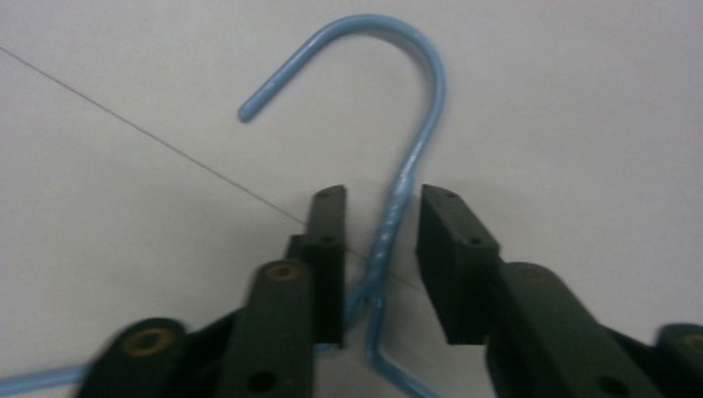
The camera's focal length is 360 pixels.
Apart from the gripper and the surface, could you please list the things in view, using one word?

Hanger

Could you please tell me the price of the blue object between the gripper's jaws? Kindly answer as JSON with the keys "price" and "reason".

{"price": null, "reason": "I can't tell the price from the photo."}

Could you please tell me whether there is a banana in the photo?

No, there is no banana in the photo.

Is the table at <125, 100> less than 9 centimetres out from the lens? Return a boolean.

false

